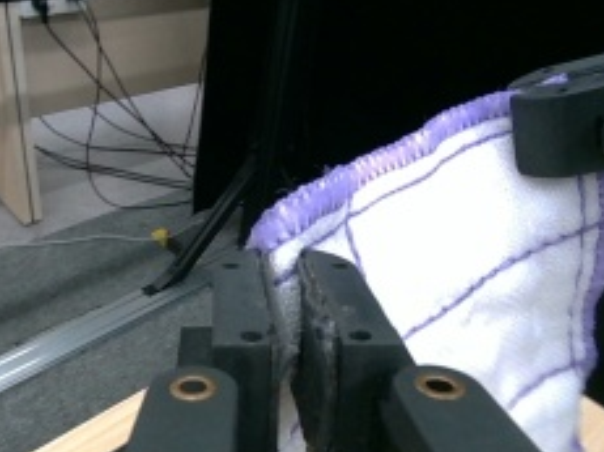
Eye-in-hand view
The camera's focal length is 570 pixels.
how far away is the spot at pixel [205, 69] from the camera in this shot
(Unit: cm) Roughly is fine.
129 centimetres.

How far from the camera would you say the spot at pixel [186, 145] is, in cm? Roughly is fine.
201 centimetres.

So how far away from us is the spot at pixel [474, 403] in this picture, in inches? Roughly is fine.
3 inches.

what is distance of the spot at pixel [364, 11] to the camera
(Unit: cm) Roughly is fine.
121 centimetres.

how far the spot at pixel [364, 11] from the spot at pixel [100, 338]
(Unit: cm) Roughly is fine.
91 centimetres.

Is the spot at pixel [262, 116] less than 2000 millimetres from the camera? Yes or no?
Yes.

